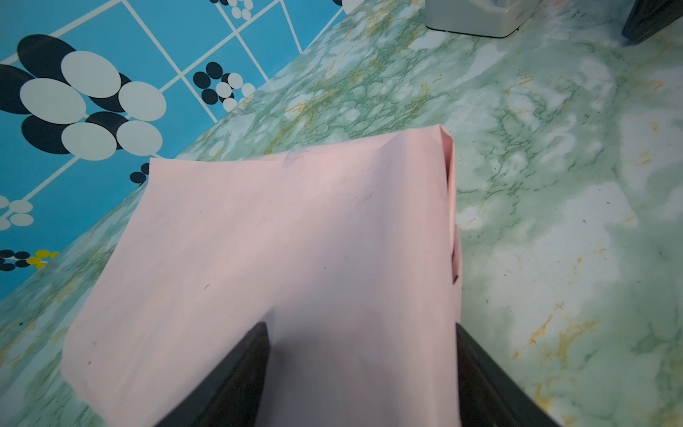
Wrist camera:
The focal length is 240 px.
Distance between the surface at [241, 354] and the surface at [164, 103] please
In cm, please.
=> approx 45.8 cm
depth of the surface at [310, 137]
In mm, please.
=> Maybe 285 mm.
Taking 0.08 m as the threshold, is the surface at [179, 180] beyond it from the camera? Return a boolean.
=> True
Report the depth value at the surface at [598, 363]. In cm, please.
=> The camera is 11.2 cm from the surface at [598, 363].
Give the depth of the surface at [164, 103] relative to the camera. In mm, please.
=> It's roughly 387 mm from the lens.
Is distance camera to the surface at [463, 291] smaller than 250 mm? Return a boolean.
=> True
